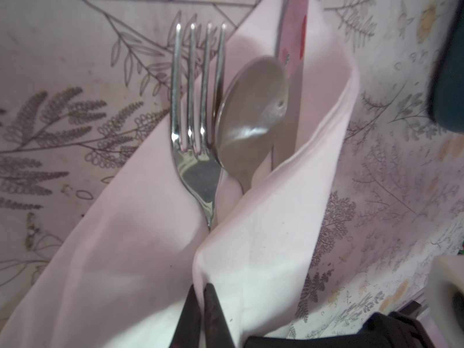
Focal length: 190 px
If objects were handed over in order from the top of the image to the bottom, which of the fork near (197, 174) or the spoon near (251, 114) would be handed over last?
Answer: The fork.
If this photo were turned upside down, which would then appear higher in it: the spoon near (251, 114) or the fork near (197, 174)?
Answer: The fork.
